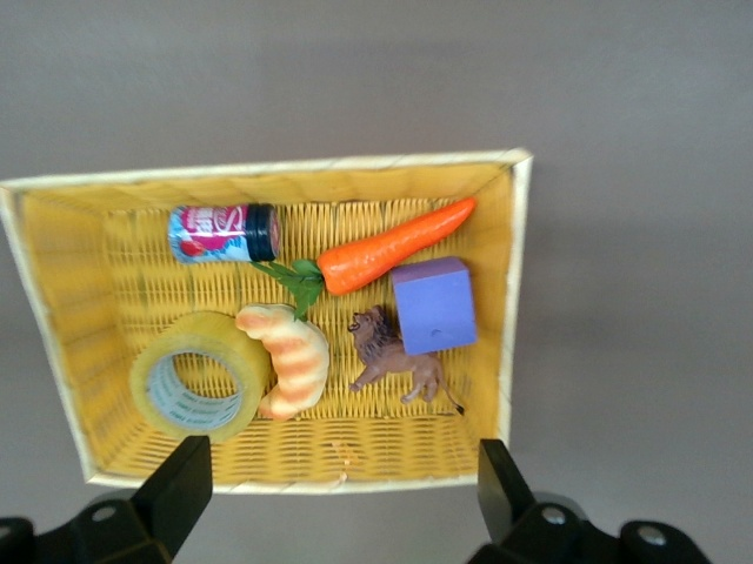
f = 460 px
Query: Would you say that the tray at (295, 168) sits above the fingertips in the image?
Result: yep
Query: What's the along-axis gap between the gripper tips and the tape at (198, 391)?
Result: 28 centimetres
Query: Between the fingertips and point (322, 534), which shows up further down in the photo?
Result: point (322, 534)
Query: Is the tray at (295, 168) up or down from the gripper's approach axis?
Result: up
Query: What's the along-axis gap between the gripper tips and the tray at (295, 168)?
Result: 17 centimetres
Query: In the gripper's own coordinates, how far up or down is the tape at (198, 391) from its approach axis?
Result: 8 centimetres down
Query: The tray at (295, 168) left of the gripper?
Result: yep
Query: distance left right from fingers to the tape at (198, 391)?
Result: 17 centimetres to the left
